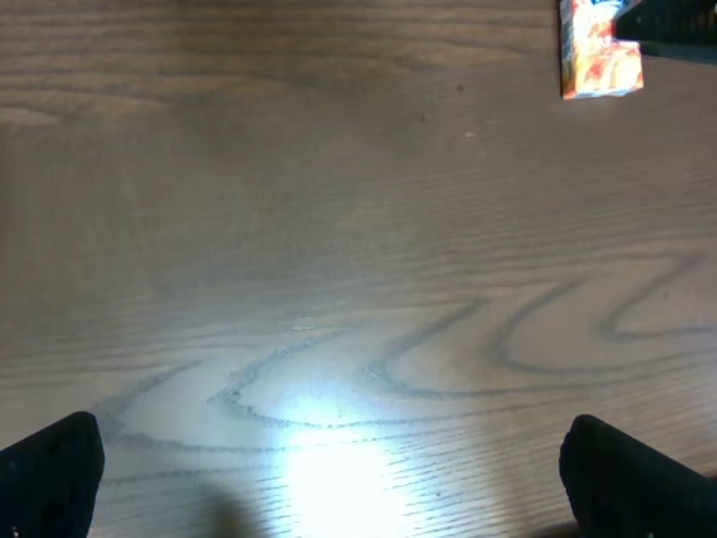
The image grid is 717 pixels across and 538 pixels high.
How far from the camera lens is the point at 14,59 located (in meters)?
0.313

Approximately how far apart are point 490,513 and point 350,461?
12.4 cm

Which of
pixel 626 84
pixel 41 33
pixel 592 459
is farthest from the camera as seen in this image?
pixel 626 84

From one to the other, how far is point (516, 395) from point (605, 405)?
0.079 metres

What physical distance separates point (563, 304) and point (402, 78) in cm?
21.6

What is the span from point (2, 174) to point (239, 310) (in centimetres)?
18.6

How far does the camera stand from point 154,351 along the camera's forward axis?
0.336m

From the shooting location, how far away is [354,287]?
0.363m

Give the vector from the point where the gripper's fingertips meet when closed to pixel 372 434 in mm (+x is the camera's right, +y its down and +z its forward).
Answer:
(17, 91, 274)

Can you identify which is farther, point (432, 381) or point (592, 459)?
point (432, 381)

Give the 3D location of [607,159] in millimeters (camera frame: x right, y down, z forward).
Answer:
(198, -88, 399)

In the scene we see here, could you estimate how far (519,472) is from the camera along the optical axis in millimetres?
393

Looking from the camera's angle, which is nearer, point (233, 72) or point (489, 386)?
point (233, 72)

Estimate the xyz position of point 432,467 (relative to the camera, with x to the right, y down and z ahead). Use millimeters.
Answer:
(57, 154, 379)

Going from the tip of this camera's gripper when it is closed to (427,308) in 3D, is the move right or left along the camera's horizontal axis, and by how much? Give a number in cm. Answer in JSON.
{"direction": "right", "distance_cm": 5.9}

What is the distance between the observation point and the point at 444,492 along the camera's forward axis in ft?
1.251

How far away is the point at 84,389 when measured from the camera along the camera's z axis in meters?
0.328

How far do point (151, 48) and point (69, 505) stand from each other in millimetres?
330

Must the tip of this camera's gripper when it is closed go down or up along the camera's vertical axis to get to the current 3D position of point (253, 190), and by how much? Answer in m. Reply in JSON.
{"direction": "up", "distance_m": 0.091}

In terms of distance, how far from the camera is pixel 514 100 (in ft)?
1.254

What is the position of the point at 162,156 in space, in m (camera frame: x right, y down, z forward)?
(-0.139, -0.079, 0.333)

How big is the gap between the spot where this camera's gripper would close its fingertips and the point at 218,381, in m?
0.272

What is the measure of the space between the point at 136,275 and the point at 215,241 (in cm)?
6.0

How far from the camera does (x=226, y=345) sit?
0.346m

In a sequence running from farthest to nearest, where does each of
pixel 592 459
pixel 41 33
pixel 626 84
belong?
pixel 626 84, pixel 41 33, pixel 592 459

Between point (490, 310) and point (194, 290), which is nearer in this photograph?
point (194, 290)

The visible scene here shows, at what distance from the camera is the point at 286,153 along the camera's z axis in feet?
1.149
